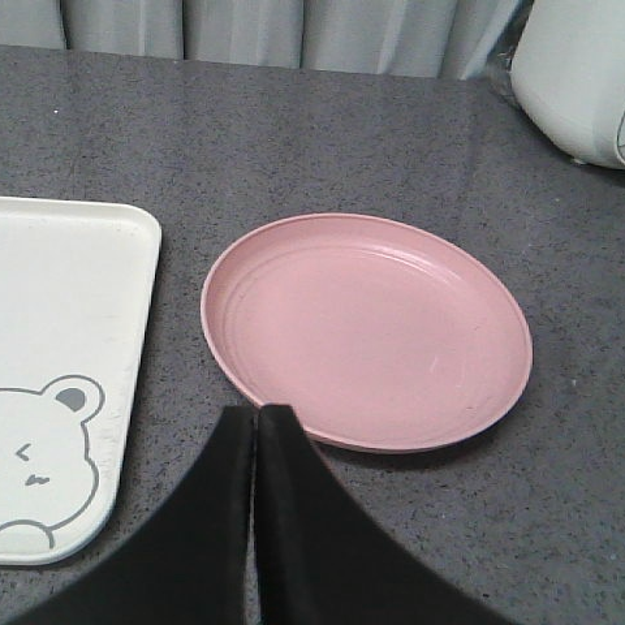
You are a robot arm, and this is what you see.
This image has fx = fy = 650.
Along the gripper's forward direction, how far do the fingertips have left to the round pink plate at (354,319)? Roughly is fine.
0.28 m.
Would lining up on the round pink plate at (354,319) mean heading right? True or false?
True.
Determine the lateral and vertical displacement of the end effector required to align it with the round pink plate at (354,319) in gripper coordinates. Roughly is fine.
0.07 m to the right / 0.10 m down.
